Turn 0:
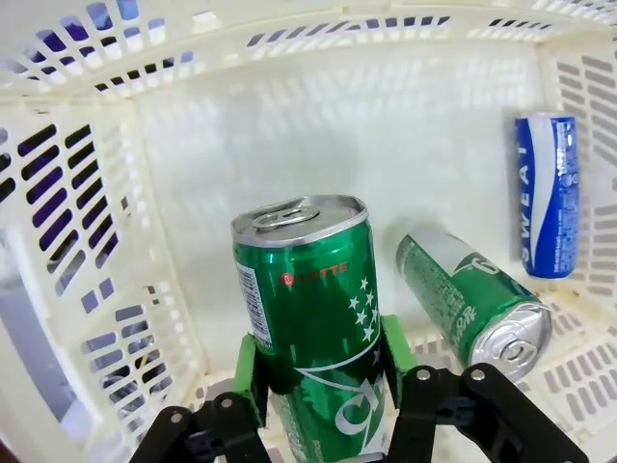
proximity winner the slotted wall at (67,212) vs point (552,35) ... The slotted wall at (67,212)
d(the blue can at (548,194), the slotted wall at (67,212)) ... 317 millimeters
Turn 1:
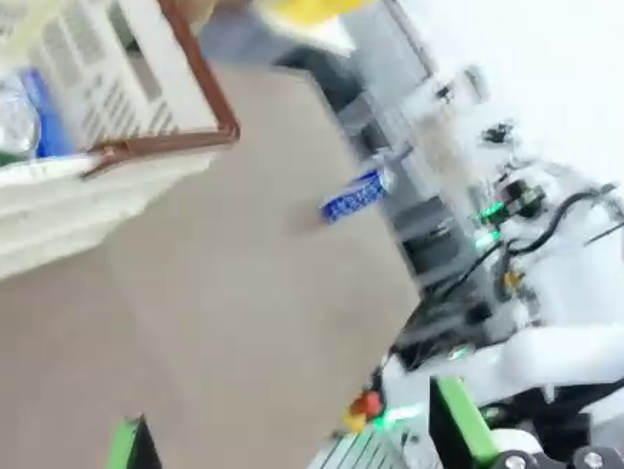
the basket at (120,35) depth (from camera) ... 422 millimeters
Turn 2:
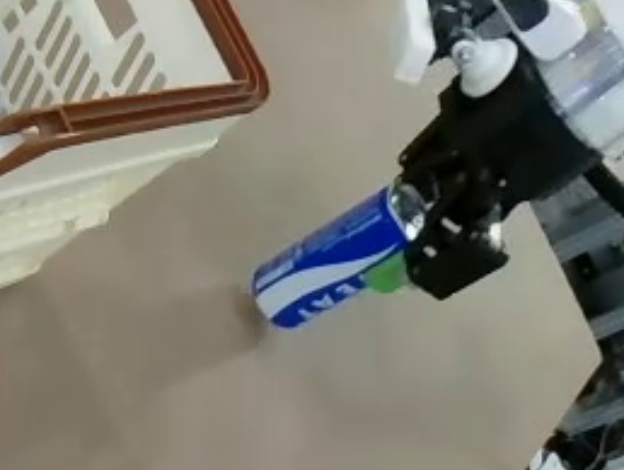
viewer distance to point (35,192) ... 330 millimeters
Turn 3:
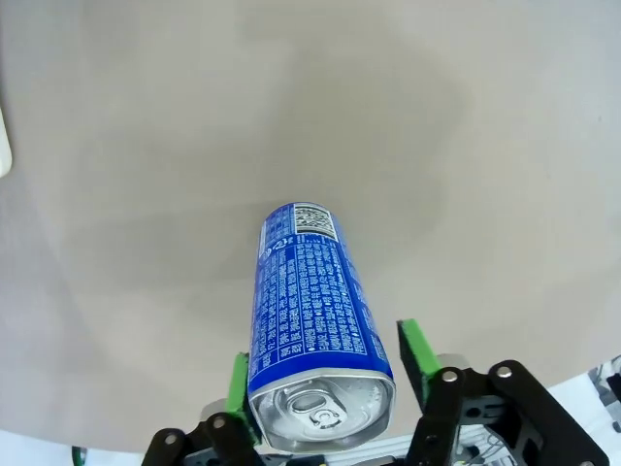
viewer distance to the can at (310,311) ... 121 millimeters
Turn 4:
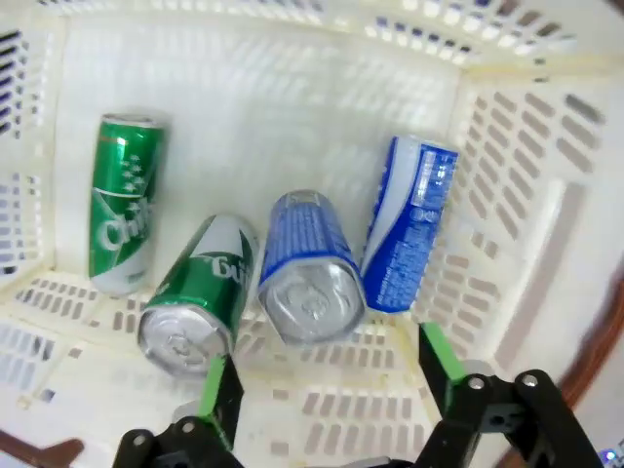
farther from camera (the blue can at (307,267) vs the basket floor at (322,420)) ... The basket floor
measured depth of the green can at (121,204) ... 220 millimeters
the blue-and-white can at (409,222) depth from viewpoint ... 242 millimeters
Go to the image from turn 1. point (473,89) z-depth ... 3091 millimeters
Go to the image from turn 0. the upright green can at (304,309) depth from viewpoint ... 112 millimeters
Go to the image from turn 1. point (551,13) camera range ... 3861 millimeters
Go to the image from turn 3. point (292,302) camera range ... 127 millimeters
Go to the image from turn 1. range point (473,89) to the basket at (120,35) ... 3018 millimeters
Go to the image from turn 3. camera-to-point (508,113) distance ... 196 millimeters
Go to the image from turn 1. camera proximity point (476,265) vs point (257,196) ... Point (257,196)
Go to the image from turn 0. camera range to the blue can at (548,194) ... 221 millimeters
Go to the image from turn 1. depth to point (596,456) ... 91 millimeters
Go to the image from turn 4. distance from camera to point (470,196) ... 225 millimeters
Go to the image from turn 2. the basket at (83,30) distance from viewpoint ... 441 millimeters
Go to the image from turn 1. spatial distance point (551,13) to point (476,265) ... 2597 millimeters
